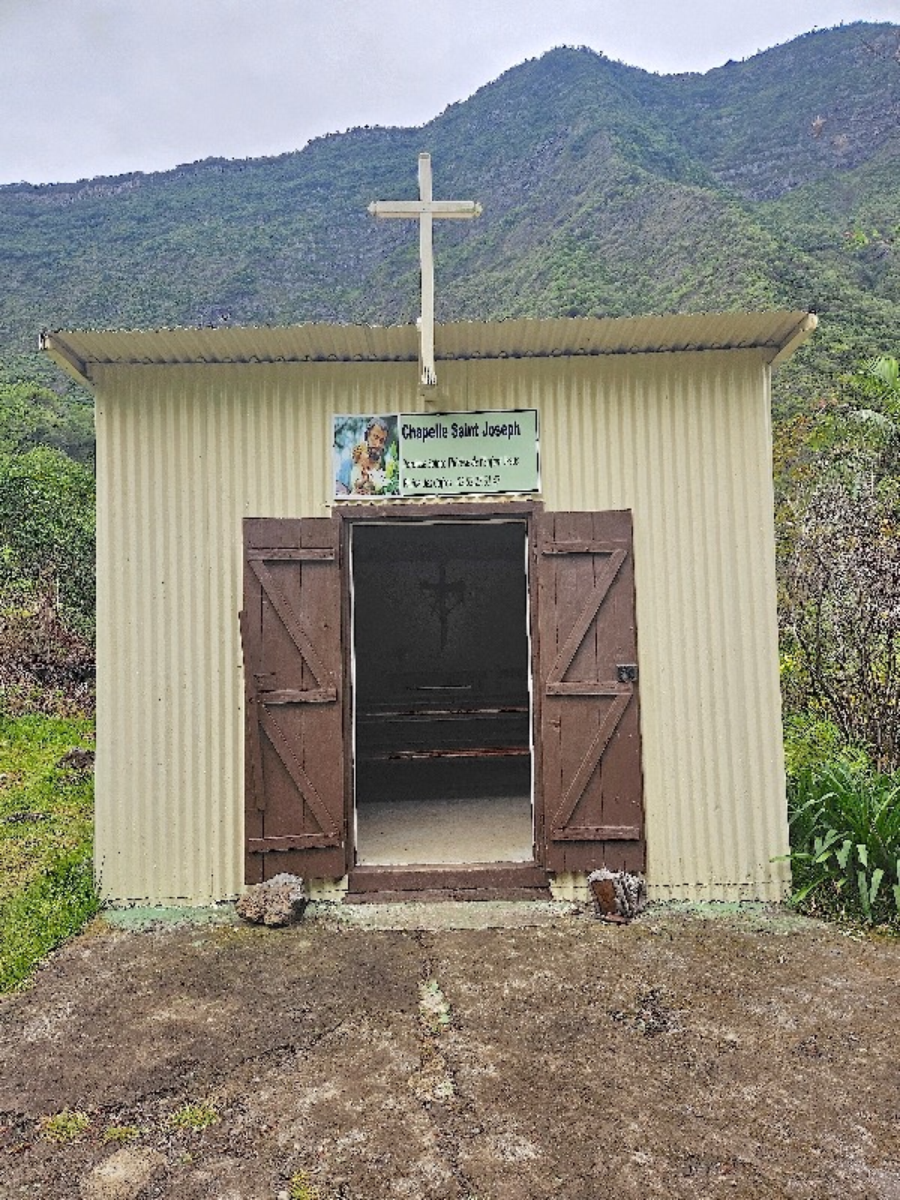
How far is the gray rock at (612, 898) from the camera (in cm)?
483.6
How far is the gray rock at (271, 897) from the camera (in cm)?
481.2
